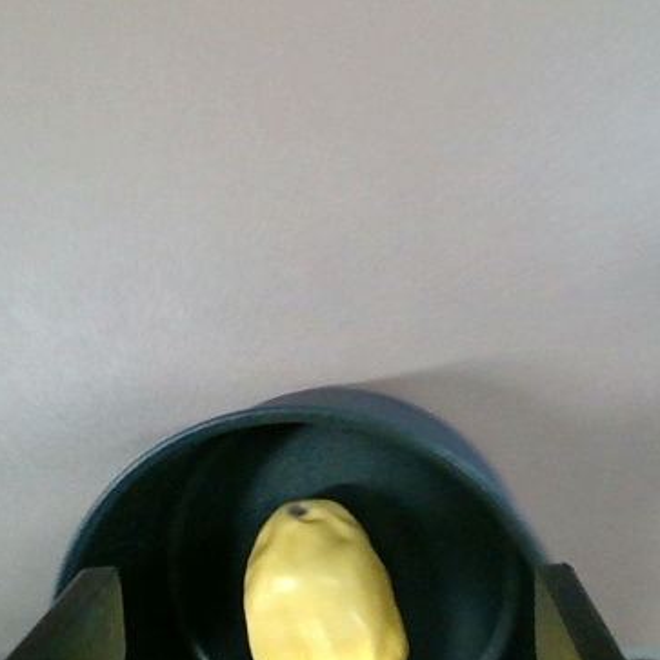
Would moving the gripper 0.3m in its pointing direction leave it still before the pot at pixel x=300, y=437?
No
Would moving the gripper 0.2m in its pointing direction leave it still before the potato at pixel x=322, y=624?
No
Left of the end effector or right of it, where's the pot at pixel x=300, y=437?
Left
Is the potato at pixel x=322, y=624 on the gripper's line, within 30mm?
No
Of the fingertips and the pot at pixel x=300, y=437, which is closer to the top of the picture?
The pot at pixel x=300, y=437
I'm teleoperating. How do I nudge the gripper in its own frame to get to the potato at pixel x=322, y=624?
0.007m left, 0.058m down, 0.080m forward
